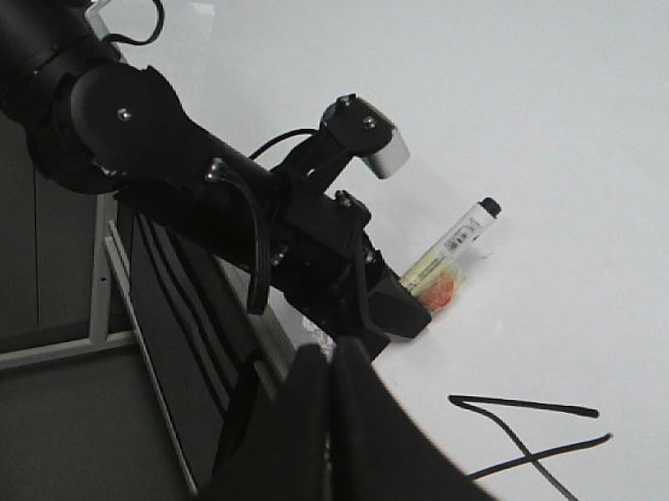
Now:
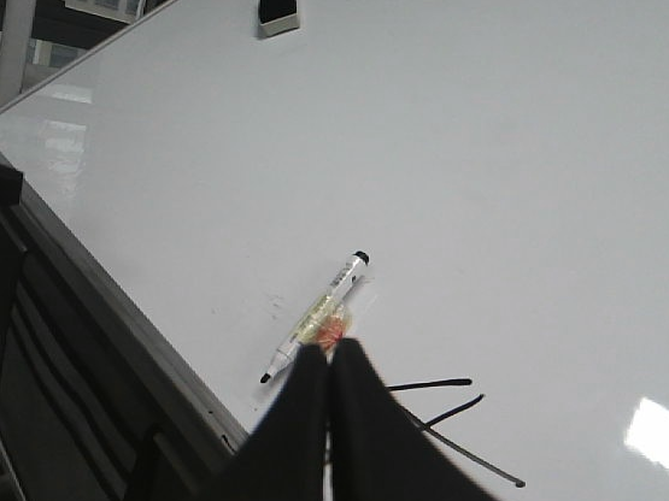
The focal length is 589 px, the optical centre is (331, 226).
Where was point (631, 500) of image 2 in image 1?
out of view
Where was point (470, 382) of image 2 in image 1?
[597, 414]
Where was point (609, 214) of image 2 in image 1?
out of view
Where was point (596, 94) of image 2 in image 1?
out of view
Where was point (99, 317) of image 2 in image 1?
hidden
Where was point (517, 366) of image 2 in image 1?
[662, 406]
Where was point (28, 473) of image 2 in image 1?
[154, 352]
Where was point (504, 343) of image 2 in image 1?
[649, 372]
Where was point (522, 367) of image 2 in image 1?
out of view
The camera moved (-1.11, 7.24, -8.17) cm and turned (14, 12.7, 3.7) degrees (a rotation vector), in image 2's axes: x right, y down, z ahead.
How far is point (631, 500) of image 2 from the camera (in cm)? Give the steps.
Same point in image 1: out of view, so can't triangulate
Estimated depth ≈ 33.5 cm
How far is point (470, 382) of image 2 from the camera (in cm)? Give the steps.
Same point in image 1: (597, 414)
Lens distortion: small
With the camera's turn undone = (597, 414) rotated by (-14, -12.7, -3.7) degrees = (488, 552)
Parallax in y = 552 − 382 = 170 px
Pixels from centre = 552 − 226 = 326 px
Depth = (focal length × move down − pixels from centre × move ahead) / parallax = (589 × 7.24 − 326 × (-8.17)) / 170 = (4264.36 − (-2663.42)) / 170 = 6927.78 / 170 = 40.8 cm
